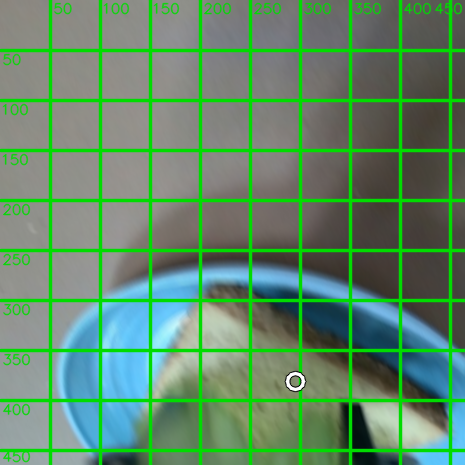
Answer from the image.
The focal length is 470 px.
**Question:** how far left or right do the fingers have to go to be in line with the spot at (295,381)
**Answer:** 1.1 cm right

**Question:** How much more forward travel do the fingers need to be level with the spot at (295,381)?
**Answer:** about 1.9 cm

